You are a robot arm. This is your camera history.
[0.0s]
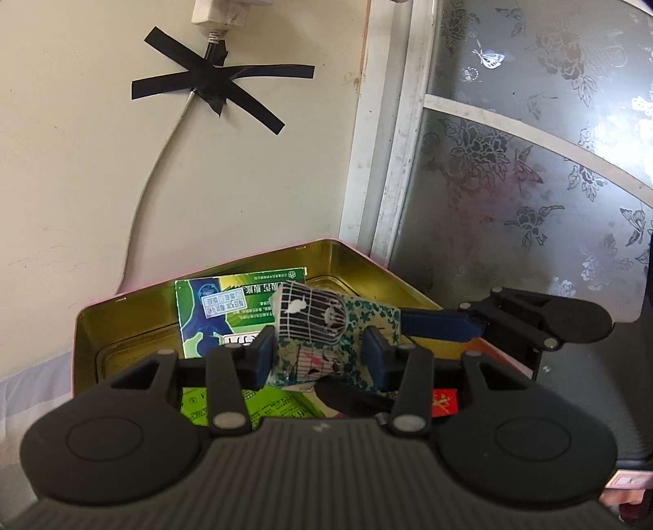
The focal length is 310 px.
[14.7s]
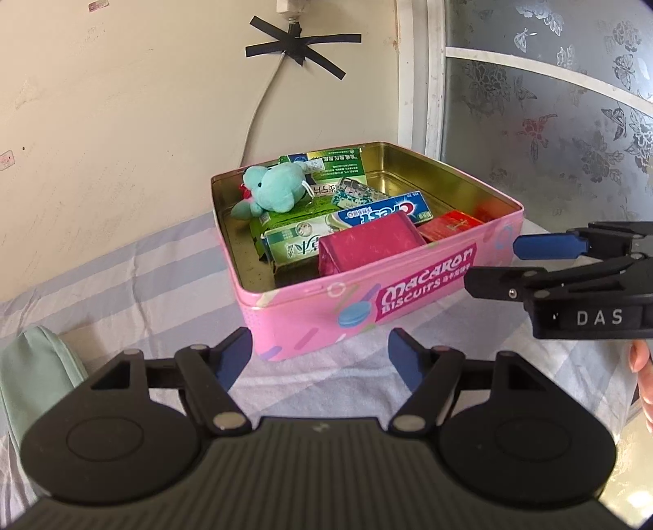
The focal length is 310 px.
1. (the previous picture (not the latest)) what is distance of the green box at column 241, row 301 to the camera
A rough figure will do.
27 centimeters
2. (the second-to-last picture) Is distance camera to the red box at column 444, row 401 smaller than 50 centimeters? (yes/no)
Yes
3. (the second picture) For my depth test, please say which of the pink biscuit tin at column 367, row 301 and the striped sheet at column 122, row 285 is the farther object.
The striped sheet
